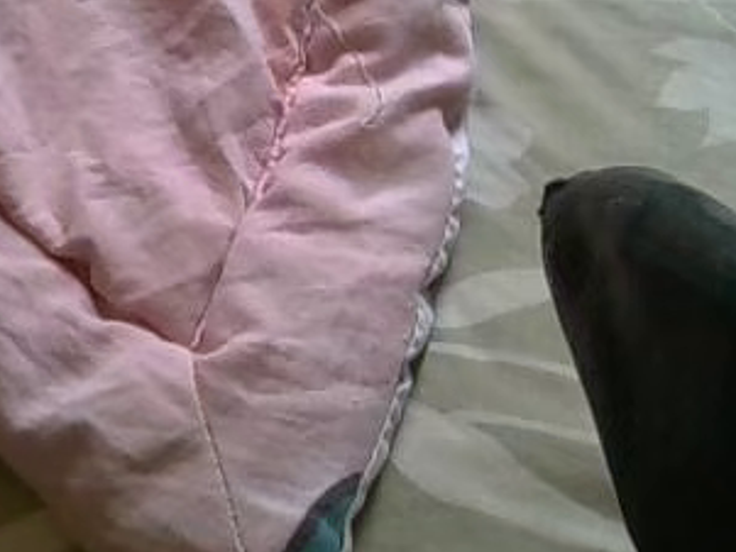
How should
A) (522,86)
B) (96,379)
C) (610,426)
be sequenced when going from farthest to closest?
(522,86) > (96,379) > (610,426)

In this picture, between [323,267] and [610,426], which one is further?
[323,267]

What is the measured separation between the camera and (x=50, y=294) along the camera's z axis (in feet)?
0.71

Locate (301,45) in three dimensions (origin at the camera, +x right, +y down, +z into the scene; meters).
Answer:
(-0.018, -0.063, 0.261)

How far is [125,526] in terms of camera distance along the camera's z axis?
20.7cm

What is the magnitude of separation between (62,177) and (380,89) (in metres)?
0.09

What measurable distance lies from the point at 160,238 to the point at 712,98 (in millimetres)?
165

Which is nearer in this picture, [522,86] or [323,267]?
[323,267]

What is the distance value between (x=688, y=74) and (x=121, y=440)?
0.633ft

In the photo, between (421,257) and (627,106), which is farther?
(627,106)

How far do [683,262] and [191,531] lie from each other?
14.7 cm

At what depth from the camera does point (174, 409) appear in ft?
0.69

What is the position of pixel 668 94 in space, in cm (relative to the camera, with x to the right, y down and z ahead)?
(8.4, -5.2, 29.0)

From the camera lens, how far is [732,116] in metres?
0.29

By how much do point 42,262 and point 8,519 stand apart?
0.193 feet

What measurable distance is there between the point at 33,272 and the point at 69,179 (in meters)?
0.03

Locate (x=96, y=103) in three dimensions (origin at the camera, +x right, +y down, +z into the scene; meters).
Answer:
(-0.070, -0.044, 0.240)

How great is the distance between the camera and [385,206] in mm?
246

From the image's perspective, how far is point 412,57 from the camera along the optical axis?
0.863ft

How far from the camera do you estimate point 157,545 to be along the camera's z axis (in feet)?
0.68

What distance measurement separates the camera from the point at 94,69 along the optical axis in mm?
244

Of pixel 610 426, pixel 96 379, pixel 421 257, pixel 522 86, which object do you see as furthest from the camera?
pixel 522 86

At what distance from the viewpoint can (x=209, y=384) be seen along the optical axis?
214mm
